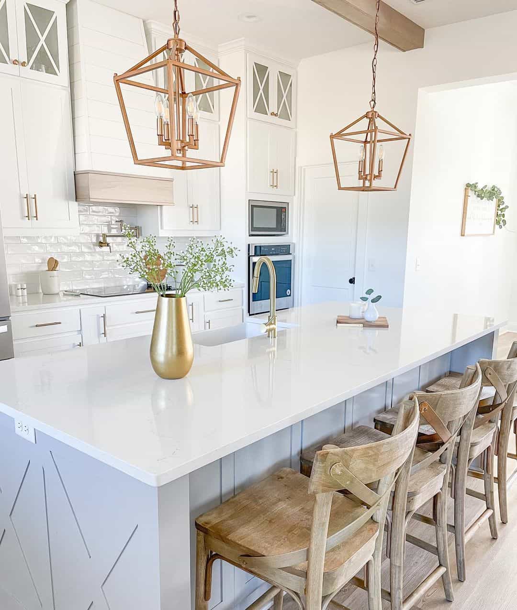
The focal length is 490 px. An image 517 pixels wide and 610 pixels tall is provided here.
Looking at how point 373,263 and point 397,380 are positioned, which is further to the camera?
point 373,263

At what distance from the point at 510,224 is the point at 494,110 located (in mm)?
1806

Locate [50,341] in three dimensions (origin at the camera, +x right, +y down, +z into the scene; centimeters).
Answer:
(-140, 25, 332)

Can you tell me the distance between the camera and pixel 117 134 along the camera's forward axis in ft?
12.2

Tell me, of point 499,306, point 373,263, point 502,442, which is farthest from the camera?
point 499,306

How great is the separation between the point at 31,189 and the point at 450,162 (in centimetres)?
382

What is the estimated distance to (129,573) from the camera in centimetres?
124

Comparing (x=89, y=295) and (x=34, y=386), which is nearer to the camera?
(x=34, y=386)

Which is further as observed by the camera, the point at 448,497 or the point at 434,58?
the point at 434,58

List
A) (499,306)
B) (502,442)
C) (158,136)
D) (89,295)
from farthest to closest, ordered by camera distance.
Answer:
(499,306) → (89,295) → (502,442) → (158,136)

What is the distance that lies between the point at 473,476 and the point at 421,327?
801 mm

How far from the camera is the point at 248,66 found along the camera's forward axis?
14.4 ft

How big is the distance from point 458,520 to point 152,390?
1.42m

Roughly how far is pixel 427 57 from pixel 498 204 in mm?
2941

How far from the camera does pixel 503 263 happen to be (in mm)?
6914

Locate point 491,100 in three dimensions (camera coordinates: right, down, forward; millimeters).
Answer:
(2688, -2367, 5680)

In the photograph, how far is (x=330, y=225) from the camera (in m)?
4.85

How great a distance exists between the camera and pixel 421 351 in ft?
6.97

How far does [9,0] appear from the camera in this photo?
3.15m

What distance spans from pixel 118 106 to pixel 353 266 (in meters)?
2.47

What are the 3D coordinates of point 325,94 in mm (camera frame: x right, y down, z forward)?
(641, -2025, 4727)

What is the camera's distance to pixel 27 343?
3205 millimetres

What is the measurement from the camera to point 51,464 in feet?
4.80
